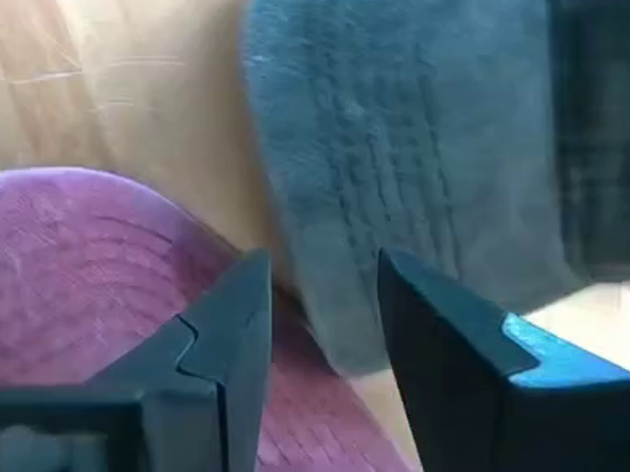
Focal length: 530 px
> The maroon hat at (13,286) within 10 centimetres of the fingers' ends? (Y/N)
Y
